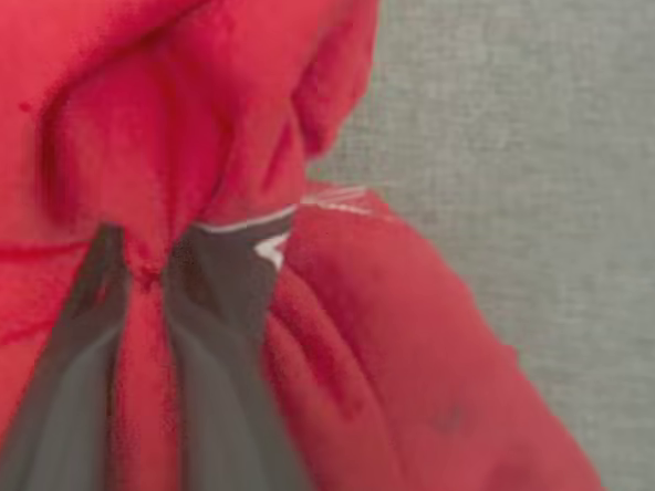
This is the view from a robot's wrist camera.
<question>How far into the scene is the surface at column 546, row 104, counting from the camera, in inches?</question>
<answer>5.7 in</answer>
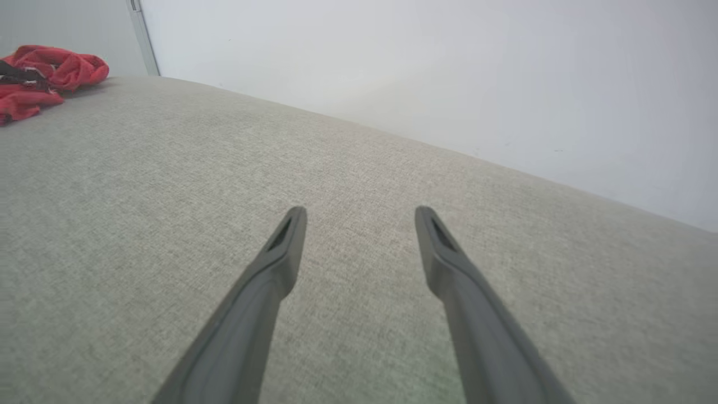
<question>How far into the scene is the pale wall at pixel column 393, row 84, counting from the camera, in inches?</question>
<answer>18.8 in</answer>
